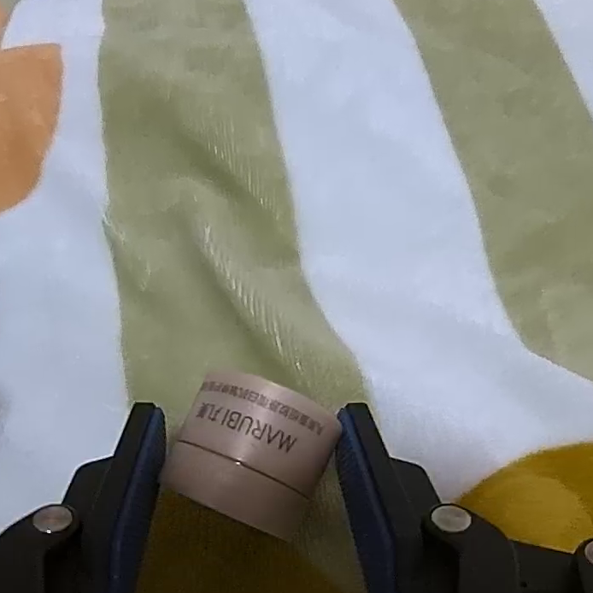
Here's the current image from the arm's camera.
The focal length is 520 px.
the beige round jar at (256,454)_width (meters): 0.031
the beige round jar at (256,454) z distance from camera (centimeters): 10.0
